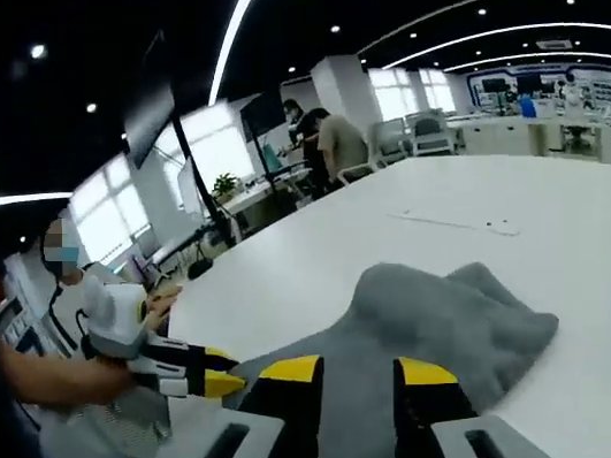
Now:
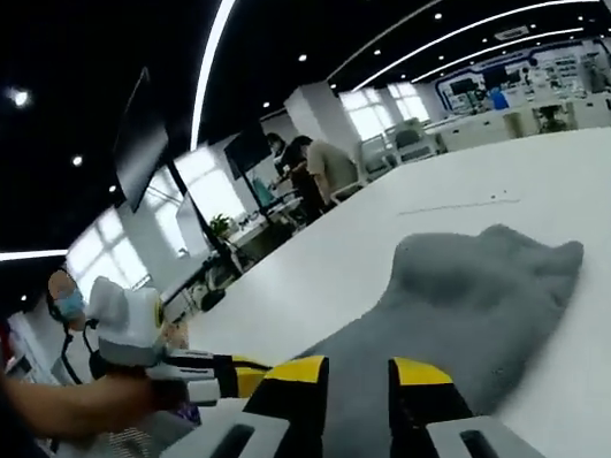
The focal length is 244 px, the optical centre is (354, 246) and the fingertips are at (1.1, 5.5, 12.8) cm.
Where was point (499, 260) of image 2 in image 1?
[462, 313]
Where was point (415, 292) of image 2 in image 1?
[369, 324]
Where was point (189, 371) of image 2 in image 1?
[163, 367]
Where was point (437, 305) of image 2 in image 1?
[386, 344]
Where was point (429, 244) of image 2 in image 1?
[396, 279]
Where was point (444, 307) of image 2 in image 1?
[391, 349]
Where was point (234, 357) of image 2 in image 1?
[207, 349]
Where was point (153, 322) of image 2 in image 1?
[136, 320]
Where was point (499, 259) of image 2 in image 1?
[463, 312]
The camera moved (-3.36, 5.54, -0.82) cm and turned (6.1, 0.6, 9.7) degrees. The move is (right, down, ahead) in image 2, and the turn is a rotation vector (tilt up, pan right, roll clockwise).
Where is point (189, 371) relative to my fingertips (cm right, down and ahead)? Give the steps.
Same point in image 1: (163, 367)
Lens distortion: too large to triangulate
Estimated depth ~ 15.9 cm
Right of the camera ~ -14.7 cm
Down from the camera ~ 11.2 cm
Offset = (right, down, depth) - fingertips = (-14.7, 11.2, 15.9) - (1.1, 5.5, 12.8) = (-15.8, 5.7, 3.1) cm
Between the fingers? no
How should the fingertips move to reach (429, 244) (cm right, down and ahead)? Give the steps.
Same point in image 1: (396, 279)
Lens distortion: small
Corrected for the turn = (396, 279) rotated by (-6.1, -0.6, -9.7) degrees = (401, 298)
Shift in y = 298 - 244 = 54 px
Pixels from centre = 298 - 246 = 52 px
Depth = (focal length * move down - pixels from centre * move ahead) / shift = (244 * 5.54 - 52 * (-0.82)) / 54 = (1351.76 - (-42.64)) / 54 = 1394.4 / 54 = 25.8 cm
Right of the camera ~ 8.2 cm
Down from the camera ~ -0.2 cm
Offset = (right, down, depth) - fingertips = (8.2, -0.2, 25.8) - (1.1, 5.5, 12.8) = (7.1, -5.7, 13.0) cm
Between the fingers? no
